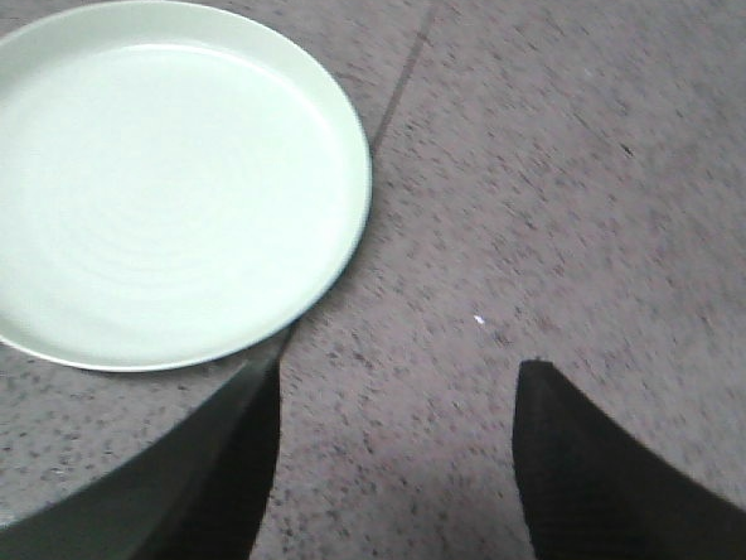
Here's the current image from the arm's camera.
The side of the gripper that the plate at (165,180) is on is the left.
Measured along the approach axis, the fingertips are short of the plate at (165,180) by 6.6 in.
